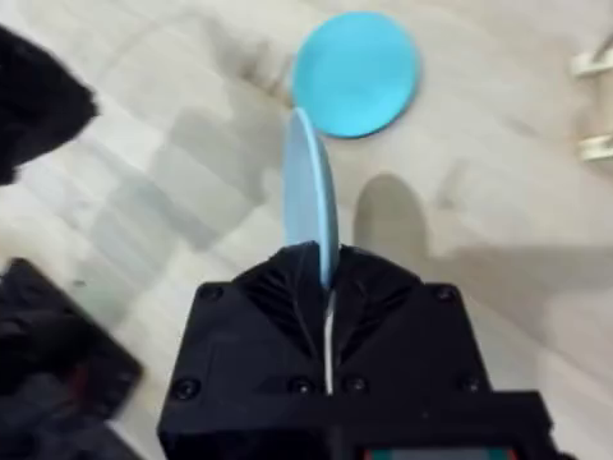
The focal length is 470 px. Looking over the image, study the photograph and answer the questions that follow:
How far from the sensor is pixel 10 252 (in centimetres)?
53.2

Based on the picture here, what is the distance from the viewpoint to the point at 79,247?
1.660 ft

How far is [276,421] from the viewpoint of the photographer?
0.329 feet

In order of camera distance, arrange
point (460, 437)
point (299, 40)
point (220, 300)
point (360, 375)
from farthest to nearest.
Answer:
point (299, 40) > point (220, 300) > point (360, 375) > point (460, 437)

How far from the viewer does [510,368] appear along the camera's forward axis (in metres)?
0.379

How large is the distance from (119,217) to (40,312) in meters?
0.120

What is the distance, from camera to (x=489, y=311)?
0.385 meters

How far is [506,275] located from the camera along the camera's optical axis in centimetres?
38.2

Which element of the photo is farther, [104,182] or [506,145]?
[104,182]

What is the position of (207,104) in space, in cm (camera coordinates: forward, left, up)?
(47.1, 9.9, 12.6)

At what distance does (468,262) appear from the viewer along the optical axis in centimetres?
39.1

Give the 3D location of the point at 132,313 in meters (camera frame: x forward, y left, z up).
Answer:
(0.483, 0.177, -0.085)

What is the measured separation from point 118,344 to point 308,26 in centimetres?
36.8

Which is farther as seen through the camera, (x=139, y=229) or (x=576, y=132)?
(x=139, y=229)

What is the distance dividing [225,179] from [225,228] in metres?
0.048

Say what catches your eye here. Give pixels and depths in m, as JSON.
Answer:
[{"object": "turquoise disc", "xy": [354, 73], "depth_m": 0.423}, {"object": "rack", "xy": [600, 146], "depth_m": 0.351}]

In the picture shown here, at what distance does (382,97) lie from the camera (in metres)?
0.413

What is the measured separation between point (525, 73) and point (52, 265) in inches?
19.87
